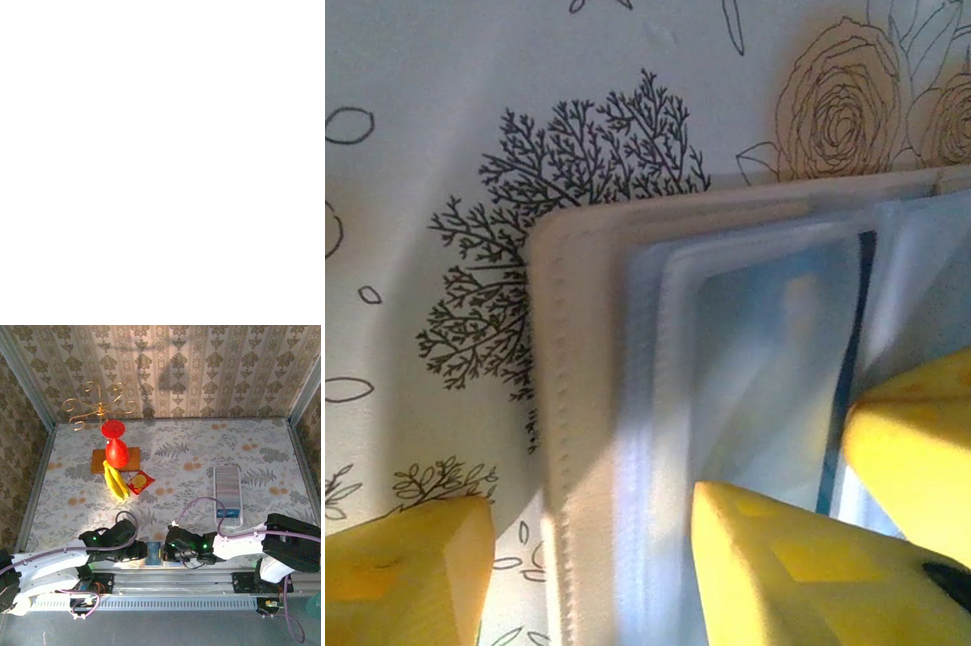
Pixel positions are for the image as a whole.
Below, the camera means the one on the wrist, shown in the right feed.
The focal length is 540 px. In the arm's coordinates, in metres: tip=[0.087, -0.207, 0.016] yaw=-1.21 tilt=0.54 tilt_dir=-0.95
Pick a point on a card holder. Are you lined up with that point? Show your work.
Card holder: at (587, 301)
Spot straight below the gripper: (579, 502)
Offset right in the picture ≈ 0.002 m
Offset up in the picture ≈ 0.038 m
Picture right, in the arm's axes = (cos(yaw), sin(yaw)) = (cos(-1.21), sin(-1.21)) = (0.353, -0.936)
Picture up, in the arm's axes = (-sin(yaw), cos(yaw)) = (0.936, 0.353)
Move = offset right × picture right + offset up × picture up = 0.002 × (0.353, -0.936) + 0.038 × (0.936, 0.353) = (0.036, 0.012) m
New position = tip + move = (0.087, -0.207) + (0.036, 0.012) = (0.123, -0.195) m
Length of the move = √(0.036² + 0.012²) = 0.038 m
Lined up (within 0.02 m)? 0.038 ≥ 0.02, so no
